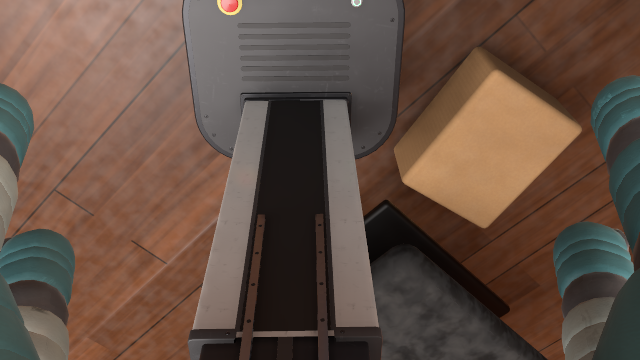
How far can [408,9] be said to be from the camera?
4.362 feet

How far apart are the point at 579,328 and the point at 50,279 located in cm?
11.0

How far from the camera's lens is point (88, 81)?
4.630 ft

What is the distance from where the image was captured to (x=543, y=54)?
4.572 feet

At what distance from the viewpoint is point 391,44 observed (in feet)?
3.68

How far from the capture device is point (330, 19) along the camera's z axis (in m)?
1.09

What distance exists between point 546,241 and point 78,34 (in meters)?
1.42

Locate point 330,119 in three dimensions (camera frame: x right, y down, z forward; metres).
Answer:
(0.020, -0.117, 1.085)

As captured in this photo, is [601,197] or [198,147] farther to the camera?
[601,197]

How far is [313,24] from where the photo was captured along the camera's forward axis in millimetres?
1097

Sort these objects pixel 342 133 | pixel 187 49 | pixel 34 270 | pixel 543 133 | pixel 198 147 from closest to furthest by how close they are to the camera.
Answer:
pixel 34 270 → pixel 342 133 → pixel 187 49 → pixel 543 133 → pixel 198 147

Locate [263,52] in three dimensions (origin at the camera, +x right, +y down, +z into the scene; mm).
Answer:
(-113, -256, 1126)

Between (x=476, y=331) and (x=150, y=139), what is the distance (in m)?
0.95

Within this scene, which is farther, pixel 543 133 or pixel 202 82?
pixel 543 133

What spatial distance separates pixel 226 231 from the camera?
781 mm

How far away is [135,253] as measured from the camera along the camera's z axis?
5.591 ft

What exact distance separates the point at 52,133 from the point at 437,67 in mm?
1018

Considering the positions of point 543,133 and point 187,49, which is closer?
point 187,49

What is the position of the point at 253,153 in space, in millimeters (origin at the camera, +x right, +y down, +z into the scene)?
(-115, -46, 971)

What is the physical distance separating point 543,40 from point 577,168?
1.328 feet

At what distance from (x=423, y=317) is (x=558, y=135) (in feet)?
1.76

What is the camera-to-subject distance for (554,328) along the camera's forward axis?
190.4cm

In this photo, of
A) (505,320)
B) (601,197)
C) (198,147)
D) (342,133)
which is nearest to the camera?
(342,133)
